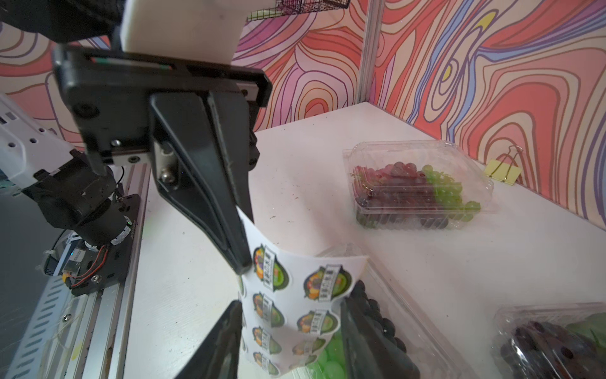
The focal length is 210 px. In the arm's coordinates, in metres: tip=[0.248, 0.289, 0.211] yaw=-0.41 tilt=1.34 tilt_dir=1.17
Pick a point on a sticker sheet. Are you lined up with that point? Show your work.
Sticker sheet: at (293, 288)
Going straight down, the gripper lands at: (294, 310)
Offset right in the image: about 0.000 m
Offset up in the image: about 0.001 m
Image right, in the arm's axes = (cos(yaw), sin(yaw)) = (cos(-0.41), sin(-0.41)) = (0.917, -0.399)
Image up, in the arm's axes = (-sin(yaw), cos(yaw)) = (0.399, 0.917)
Move = offset right * image right + offset up * image up = 0.000 * (0.917, -0.399) + 0.001 * (0.399, 0.917) = (0.000, 0.001) m
Goal = tip + move = (0.248, 0.289) + (0.000, 0.001) = (0.248, 0.290) m
Distance to move = sqrt(0.000^2 + 0.001^2) = 0.001 m
Lined up (within 0.02 m)? 0.001 < 0.02, so yes
